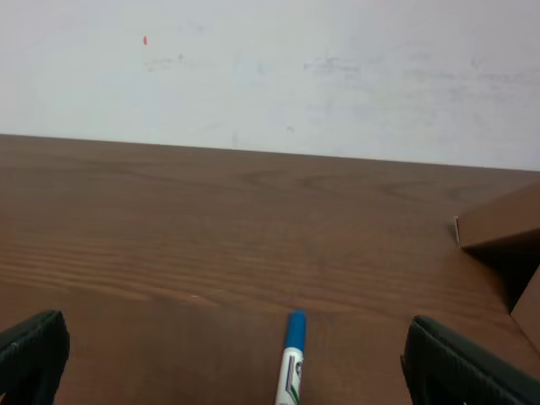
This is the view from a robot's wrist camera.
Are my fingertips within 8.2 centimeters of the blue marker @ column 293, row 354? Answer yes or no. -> no
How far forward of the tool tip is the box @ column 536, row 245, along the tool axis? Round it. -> 20 centimeters in the pointing direction.
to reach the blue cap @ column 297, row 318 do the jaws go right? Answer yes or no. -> yes
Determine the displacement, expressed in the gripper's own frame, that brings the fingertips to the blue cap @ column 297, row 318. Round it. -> Go 5 centimeters to the right, 15 centimeters down and 16 centimeters forward.
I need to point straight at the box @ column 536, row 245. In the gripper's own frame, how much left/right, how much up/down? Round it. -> The sideways and vertical offset from the gripper's axis to the box @ column 536, row 245 is 27 centimeters to the right and 10 centimeters down.
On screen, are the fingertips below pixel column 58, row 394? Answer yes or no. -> No.
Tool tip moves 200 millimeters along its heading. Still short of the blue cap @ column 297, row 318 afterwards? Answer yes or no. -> no
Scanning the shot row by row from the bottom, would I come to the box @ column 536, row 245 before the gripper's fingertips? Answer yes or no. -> No.
